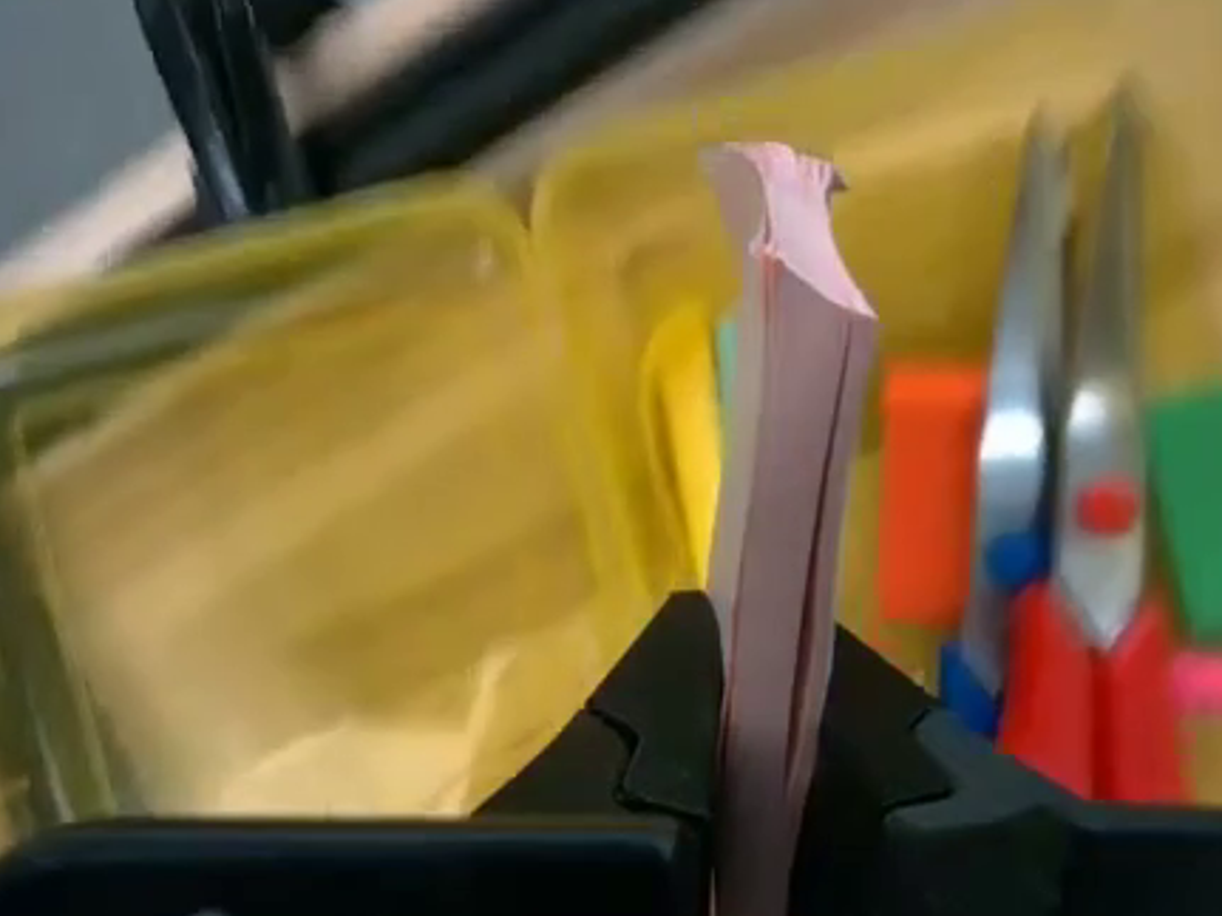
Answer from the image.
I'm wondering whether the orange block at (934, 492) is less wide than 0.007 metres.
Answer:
No
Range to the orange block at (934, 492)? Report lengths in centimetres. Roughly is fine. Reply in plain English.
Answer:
The depth of the orange block at (934, 492) is 18 centimetres.
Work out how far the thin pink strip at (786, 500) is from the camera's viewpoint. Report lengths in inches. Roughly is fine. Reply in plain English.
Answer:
The camera is separated from the thin pink strip at (786, 500) by 3 inches.
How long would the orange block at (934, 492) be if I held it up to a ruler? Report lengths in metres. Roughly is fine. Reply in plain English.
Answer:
The overall length of the orange block at (934, 492) works out to 0.05 metres.
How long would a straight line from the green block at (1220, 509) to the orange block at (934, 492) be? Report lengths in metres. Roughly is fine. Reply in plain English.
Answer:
Straight-line distance, the green block at (1220, 509) to the orange block at (934, 492): 0.05 metres.
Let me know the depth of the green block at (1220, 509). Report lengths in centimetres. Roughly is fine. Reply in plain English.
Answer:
The green block at (1220, 509) is at a depth of 17 centimetres.
